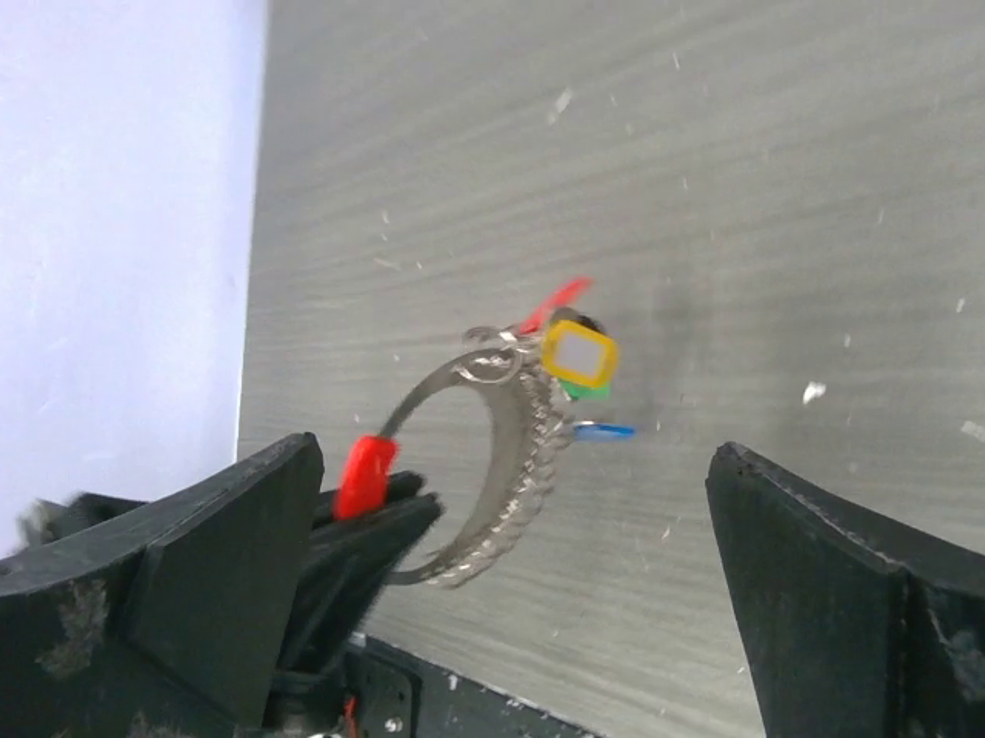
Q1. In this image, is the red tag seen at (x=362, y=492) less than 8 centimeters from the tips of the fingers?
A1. No

